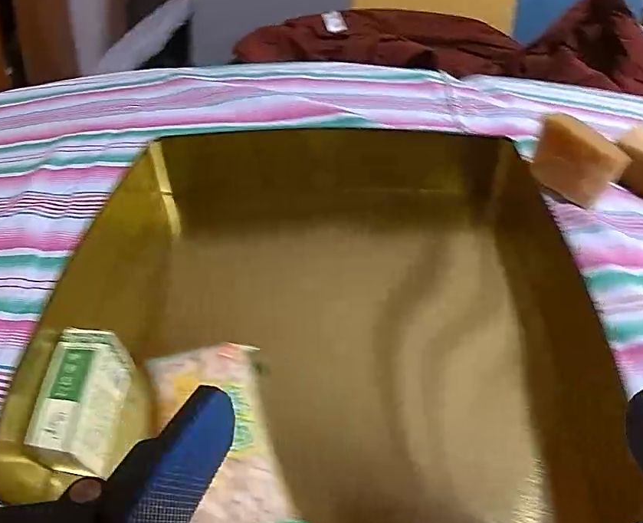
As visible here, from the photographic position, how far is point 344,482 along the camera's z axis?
198mm

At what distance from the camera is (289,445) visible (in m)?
0.213

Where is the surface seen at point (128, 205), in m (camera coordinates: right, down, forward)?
(-0.133, -0.036, 0.301)

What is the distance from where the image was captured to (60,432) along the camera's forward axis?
0.183m

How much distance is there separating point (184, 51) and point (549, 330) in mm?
1030

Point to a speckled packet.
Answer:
(241, 447)

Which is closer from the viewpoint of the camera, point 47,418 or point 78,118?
point 47,418

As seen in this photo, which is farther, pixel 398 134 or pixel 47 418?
pixel 398 134

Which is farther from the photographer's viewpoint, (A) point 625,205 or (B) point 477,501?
(A) point 625,205

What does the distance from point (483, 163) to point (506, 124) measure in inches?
5.25

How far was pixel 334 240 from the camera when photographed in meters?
0.314

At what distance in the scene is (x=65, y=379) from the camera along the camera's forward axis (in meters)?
0.204

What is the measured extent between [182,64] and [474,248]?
94.9cm

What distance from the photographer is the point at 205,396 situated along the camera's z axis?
0.346ft

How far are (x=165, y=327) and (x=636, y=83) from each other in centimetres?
93.4

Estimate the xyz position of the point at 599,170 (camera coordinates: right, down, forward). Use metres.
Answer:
(0.201, -0.068, 0.296)

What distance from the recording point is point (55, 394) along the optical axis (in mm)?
198

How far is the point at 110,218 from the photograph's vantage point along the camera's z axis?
0.279 meters
